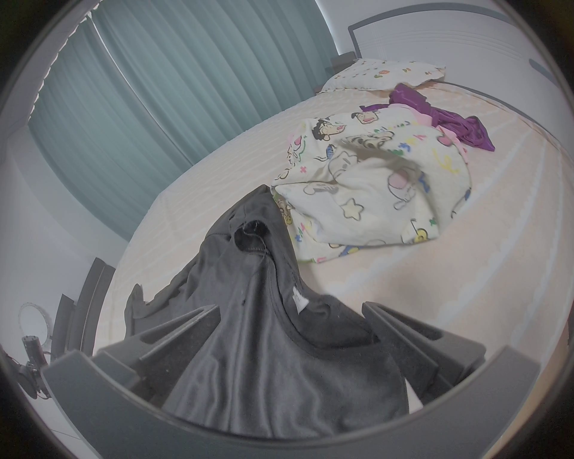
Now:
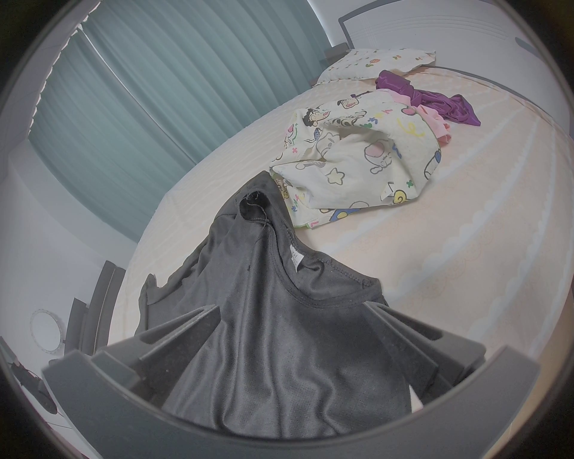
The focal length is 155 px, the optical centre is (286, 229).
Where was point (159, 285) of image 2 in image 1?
[145, 299]
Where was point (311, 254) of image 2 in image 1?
[317, 299]
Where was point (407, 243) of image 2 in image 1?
[423, 289]
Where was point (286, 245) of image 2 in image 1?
[287, 283]
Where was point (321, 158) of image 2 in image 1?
[333, 180]
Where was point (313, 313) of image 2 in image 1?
[316, 363]
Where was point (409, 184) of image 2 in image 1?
[432, 222]
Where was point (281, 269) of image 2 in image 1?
[280, 308]
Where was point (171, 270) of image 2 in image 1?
[158, 286]
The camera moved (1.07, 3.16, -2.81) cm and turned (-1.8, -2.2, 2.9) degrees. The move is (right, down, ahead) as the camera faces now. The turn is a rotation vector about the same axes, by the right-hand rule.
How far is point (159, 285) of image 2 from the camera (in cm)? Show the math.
Same point in image 1: (145, 299)
Lens distortion: too large to triangulate
Depth ≈ 32.2 cm
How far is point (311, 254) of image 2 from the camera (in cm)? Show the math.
Same point in image 1: (317, 299)
Lens distortion: small
Corrected for the turn = (317, 299) rotated by (1.8, 2.2, -2.9) degrees = (326, 292)
Disparity in y = 292 − 254 = 38 px
Pixels from centre = 292 − 229 = 63 px
Depth = (focal length × move down − pixels from centre × move ahead) / disparity = (155 × 3.16 − 63 × (-2.81)) / 38 = (489.8 − (-177.03)) / 38 = 666.83 / 38 = 17.5 cm
